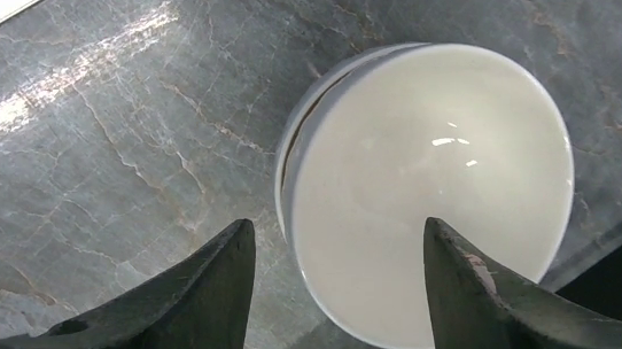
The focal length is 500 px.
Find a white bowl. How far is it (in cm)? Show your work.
Pixel: (428, 138)
Edges: (299, 264), (553, 101)
Apparent span = √((553 − 299)² + (264 − 101)²) = 302 px
True span ≈ 11.2 cm
Depth = focal length × true span ÷ apparent span = 500 × 11.2 ÷ 302 = 18.5 cm
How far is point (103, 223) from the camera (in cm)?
24.6
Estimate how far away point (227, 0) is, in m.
0.230
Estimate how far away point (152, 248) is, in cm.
25.5
